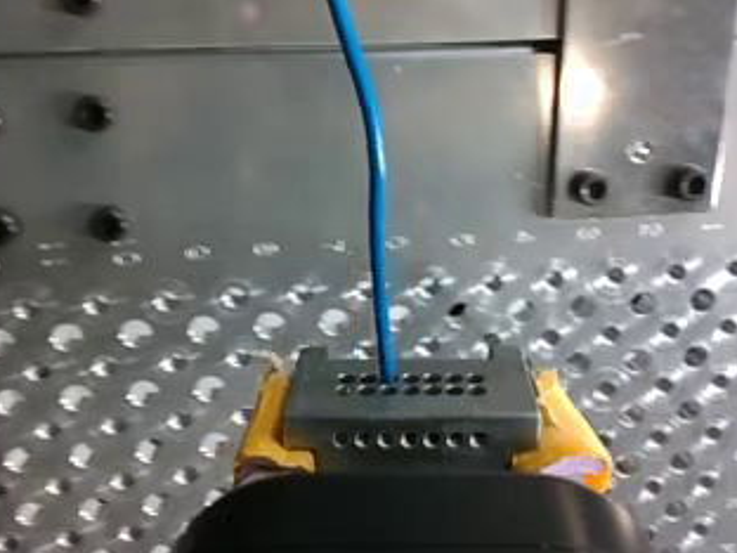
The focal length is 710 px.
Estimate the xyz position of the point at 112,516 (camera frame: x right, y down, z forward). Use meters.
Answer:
(-0.084, 0.079, 0.236)

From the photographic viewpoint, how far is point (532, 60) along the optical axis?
0.668 ft

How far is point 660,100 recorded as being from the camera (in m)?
0.205

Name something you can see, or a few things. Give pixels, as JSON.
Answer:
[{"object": "cable", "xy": [372, 171]}]

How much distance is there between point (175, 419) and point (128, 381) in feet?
0.063

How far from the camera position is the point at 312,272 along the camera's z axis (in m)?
0.217

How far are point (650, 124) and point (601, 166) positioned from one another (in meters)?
0.018

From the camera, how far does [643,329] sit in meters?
0.230

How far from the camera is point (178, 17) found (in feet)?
0.640

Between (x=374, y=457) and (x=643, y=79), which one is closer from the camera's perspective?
(x=374, y=457)

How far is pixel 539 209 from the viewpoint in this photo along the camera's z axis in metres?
0.216

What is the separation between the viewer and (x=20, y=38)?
0.194 m

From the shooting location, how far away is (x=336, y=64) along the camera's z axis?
0.659ft

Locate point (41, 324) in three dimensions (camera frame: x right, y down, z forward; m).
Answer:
(-0.097, 0.015, 0.216)

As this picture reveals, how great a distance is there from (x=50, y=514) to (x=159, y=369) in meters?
0.062

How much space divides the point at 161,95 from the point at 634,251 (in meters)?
0.148

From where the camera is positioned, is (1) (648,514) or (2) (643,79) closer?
(2) (643,79)
